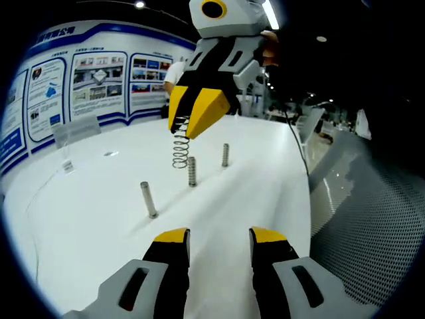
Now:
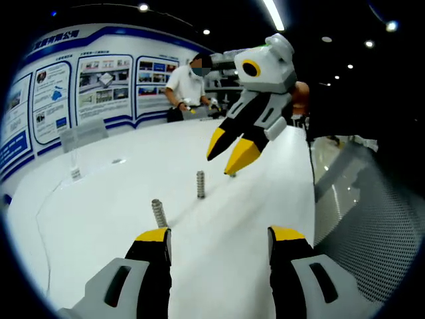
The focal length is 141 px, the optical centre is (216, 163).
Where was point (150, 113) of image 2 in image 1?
[143, 111]
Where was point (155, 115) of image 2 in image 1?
[148, 113]
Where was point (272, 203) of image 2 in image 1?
[266, 191]
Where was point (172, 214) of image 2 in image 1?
[163, 201]
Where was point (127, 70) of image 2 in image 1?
[121, 67]
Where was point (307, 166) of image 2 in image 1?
[299, 157]
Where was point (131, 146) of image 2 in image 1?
[124, 140]
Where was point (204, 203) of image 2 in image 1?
[196, 190]
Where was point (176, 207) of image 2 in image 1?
[168, 195]
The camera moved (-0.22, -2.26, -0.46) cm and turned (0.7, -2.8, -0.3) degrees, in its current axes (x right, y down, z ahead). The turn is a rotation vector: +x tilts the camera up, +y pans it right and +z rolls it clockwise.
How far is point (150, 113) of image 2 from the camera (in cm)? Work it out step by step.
In image 1: (143, 111)
Lens distortion: too large to triangulate
Depth by eye ≈ 222.0 cm
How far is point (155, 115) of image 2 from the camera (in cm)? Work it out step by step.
In image 1: (148, 113)
Lens distortion: too large to triangulate
Depth by eye ≈ 232.8 cm
